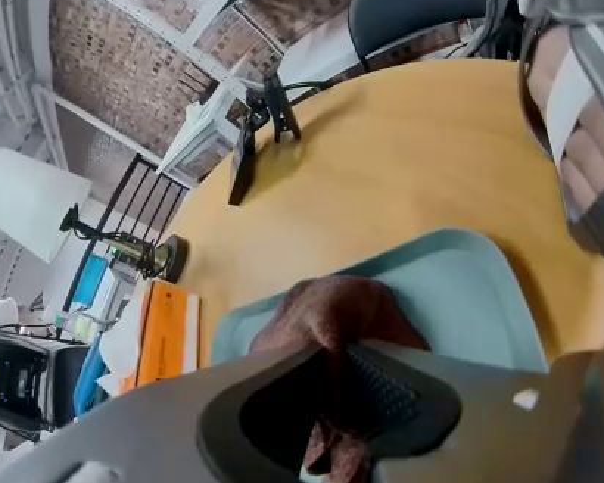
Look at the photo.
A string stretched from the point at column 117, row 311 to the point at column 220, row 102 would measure 109.2cm.
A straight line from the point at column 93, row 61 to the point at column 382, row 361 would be 256.9cm long.
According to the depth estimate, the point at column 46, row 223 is 19.2cm from the camera.
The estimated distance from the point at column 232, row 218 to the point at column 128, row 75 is 212.2cm.
